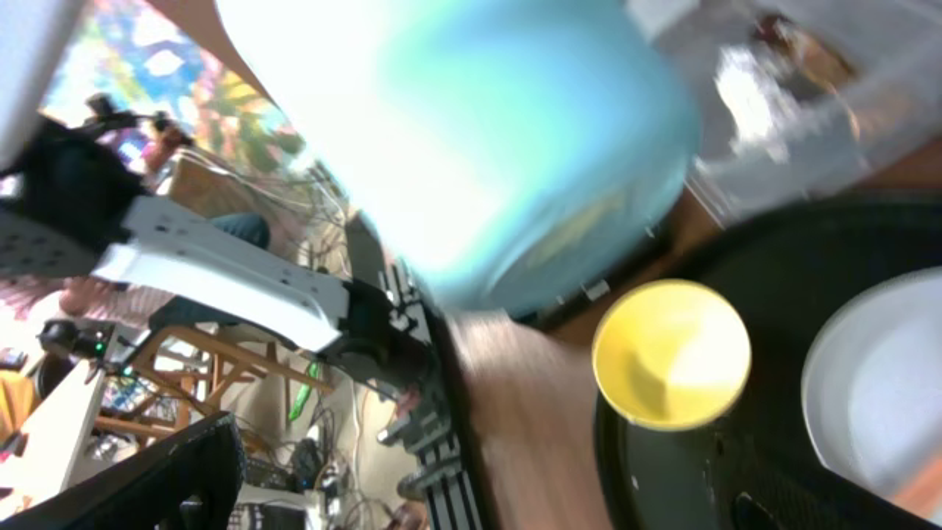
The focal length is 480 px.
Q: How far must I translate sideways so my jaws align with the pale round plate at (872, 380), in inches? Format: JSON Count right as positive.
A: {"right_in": 11}
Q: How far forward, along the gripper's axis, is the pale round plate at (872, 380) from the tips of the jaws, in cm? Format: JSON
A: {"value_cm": 19}
